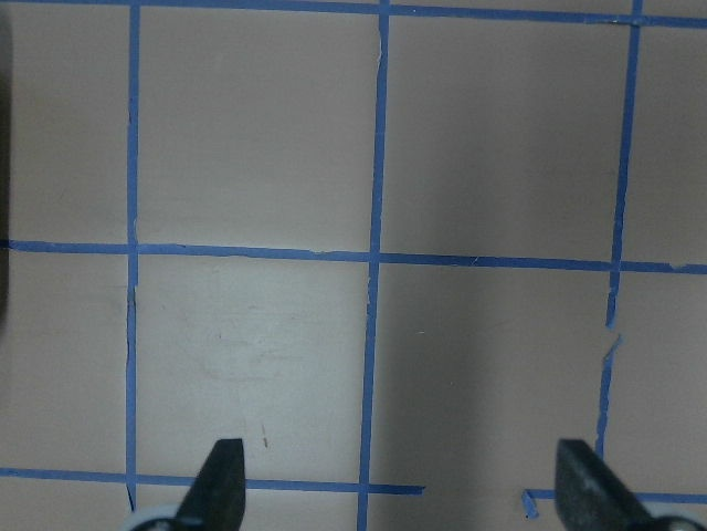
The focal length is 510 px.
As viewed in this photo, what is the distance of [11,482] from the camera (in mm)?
529

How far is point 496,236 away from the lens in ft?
1.67

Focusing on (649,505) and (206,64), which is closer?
(206,64)

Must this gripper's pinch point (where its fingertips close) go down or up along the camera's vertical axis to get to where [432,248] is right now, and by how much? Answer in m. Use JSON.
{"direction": "up", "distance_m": 0.077}

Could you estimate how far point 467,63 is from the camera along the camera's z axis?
49.6 centimetres

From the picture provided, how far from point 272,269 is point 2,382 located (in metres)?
0.30

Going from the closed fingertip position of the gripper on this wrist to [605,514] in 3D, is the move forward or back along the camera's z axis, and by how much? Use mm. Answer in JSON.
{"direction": "back", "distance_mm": 46}

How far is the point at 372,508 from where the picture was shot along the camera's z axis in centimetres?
53.2

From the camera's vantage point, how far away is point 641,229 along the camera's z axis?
509mm

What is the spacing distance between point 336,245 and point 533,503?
0.33 meters

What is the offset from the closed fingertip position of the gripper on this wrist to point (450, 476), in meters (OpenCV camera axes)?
(0.084, 0.158, 0.369)

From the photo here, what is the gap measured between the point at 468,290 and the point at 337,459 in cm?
22.0

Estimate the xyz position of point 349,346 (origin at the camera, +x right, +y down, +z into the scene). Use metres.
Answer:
(-0.007, 0.080, 0.518)

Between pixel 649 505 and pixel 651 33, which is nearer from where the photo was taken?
pixel 651 33

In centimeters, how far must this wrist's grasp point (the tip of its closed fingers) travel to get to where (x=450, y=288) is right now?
36.5

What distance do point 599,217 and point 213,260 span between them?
1.265 ft

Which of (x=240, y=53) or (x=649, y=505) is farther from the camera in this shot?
(x=649, y=505)

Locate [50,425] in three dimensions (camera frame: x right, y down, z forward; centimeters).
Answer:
(-31.4, 16.2, 52.4)

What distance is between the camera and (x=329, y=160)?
50.3cm

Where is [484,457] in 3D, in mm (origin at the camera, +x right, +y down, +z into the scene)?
(132, 195, 528)

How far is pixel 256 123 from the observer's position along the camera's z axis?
500 mm

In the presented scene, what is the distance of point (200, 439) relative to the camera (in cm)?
52.6

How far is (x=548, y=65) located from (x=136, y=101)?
1.317ft

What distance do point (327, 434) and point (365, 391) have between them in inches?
2.34

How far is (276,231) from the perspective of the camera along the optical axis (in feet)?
1.67
